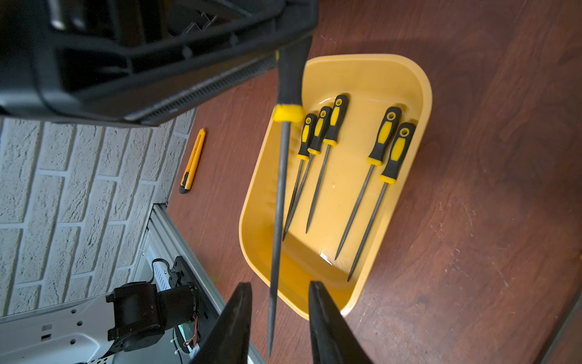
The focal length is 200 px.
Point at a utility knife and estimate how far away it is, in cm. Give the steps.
Location: (192, 161)
Edge pixels: (183, 193), (203, 128)
Apparent size = √((203 − 183)² + (193 − 128)²) = 68 px
True size ≈ 15.3 cm
Depth = focal length × true size ÷ apparent size = 200 × 15.3 ÷ 68 = 45.0 cm
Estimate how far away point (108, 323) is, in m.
0.278
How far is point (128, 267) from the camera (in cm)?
63.0
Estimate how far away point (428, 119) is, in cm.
15.8
